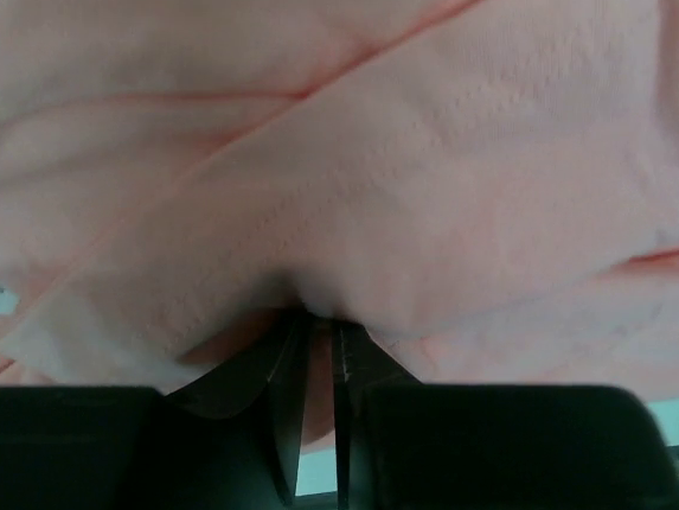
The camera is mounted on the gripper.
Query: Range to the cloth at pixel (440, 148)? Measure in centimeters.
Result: 11.6
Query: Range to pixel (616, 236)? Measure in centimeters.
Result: 14.0
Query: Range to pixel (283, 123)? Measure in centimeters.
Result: 10.8
